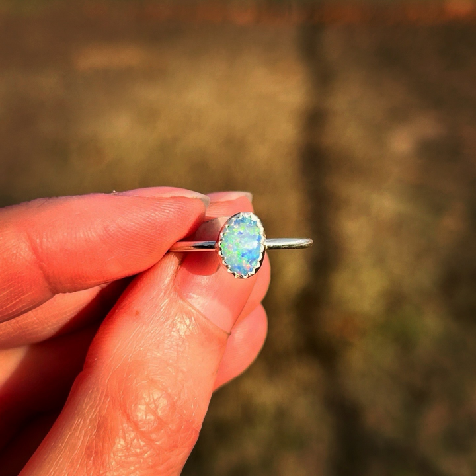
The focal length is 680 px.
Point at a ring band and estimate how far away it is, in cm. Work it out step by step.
Position in the image: (268, 244)
Edge pixels: (170, 248), (311, 242)
Size in the image = √((311 − 170)² + (248 − 242)²) = 141 px
True size ≈ 1.9 cm
Distance from the camera = focal length × true size ÷ size in the image = 680 × 1.9 ÷ 141 = 9.2 cm
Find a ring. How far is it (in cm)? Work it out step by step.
Position in the image: (242, 244)
Edge pixels: (170, 248), (311, 240)
Size in the image = √((311 − 170)² + (248 − 240)²) = 141 px
True size ≈ 1.9 cm
Distance from the camera = focal length × true size ÷ size in the image = 680 × 1.9 ÷ 141 = 9.2 cm
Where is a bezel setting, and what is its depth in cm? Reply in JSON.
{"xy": [224, 235], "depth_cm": 9.1}
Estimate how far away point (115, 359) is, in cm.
8.9
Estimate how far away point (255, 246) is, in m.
0.091
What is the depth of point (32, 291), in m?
0.092
